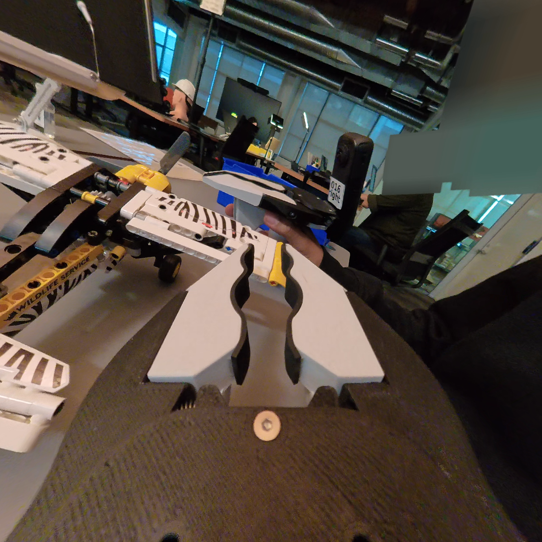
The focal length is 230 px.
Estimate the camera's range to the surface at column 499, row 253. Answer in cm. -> 275.9 cm
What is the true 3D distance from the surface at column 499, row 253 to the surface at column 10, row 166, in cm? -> 393.7 cm
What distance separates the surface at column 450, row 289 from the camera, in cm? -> 323.0 cm
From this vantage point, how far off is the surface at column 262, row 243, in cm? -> 19.2 cm
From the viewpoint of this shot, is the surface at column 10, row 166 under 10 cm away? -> no
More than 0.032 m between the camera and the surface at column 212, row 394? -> yes
